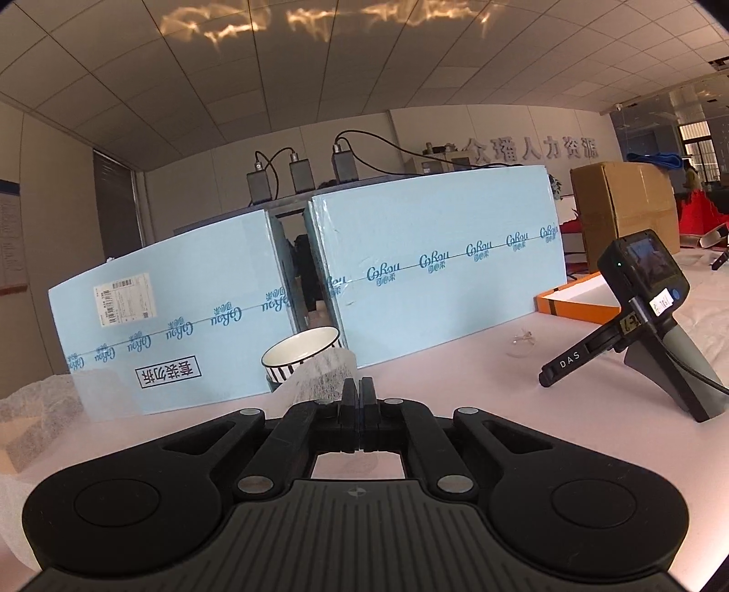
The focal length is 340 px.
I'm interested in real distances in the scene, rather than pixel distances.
distance pixel 577,309 to pixel 455,340: 21.9 cm.
closer: pixel 608,131 or pixel 454,241: Pixel 454,241.
pixel 455,340 depth estimate: 55.3 cm.
deeper of pixel 577,309 and pixel 234,106: Pixel 234,106.
pixel 563,176 distance to camera: 445.8 cm.
pixel 231,404 z distance from camera: 49.8 cm.
